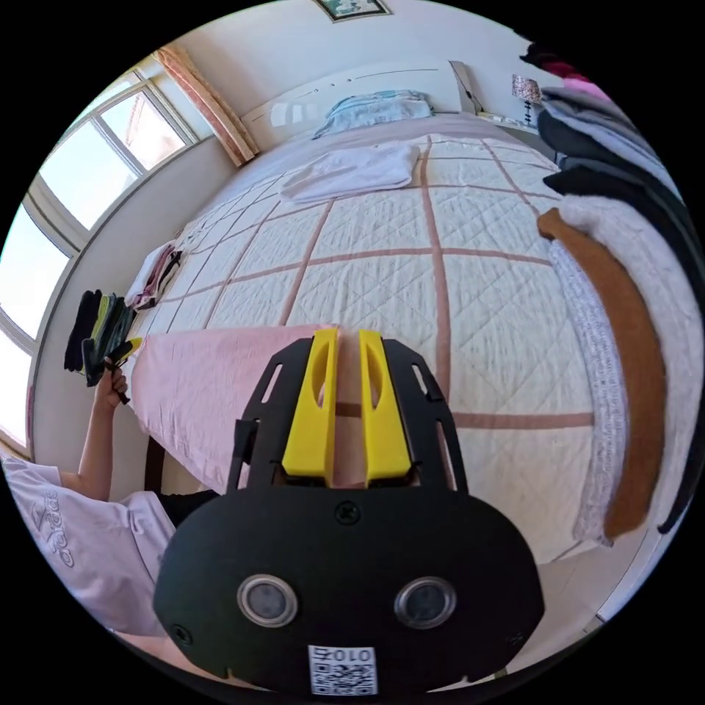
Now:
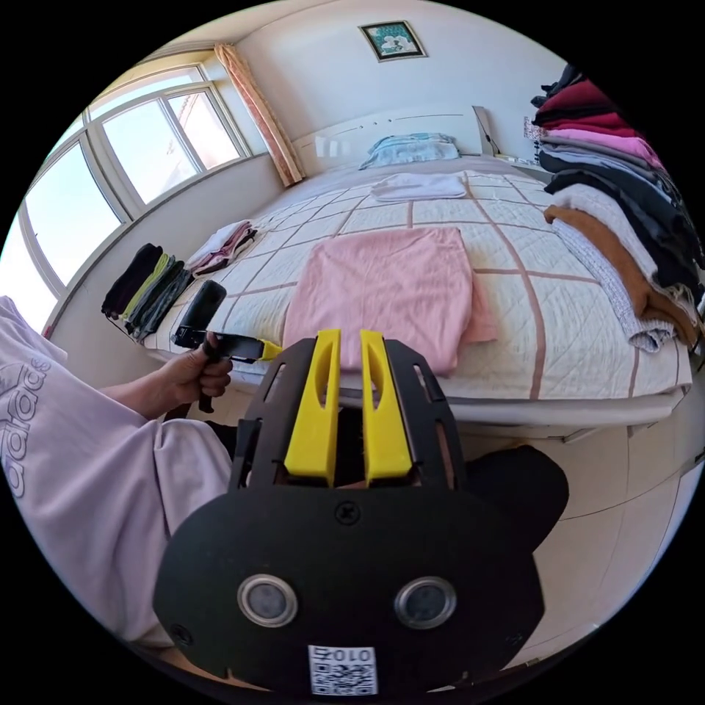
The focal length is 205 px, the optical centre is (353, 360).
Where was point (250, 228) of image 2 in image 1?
[173, 252]
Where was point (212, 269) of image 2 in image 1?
[145, 306]
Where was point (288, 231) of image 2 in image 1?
[205, 253]
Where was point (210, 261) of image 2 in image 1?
[140, 301]
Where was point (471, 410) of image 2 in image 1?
hidden
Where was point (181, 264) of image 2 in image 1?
[121, 300]
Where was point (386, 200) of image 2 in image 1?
[302, 201]
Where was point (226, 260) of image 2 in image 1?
[153, 299]
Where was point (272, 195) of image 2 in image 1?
[222, 180]
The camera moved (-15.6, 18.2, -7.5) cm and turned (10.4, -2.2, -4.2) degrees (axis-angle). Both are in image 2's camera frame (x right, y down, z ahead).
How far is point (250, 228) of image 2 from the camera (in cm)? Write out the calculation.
In image 1: (173, 252)
Lens distortion: too large to triangulate
Estimated depth ≈ 61.3 cm
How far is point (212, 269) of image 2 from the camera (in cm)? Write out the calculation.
In image 1: (145, 306)
Lens distortion: too large to triangulate
Estimated depth ≈ 58.7 cm
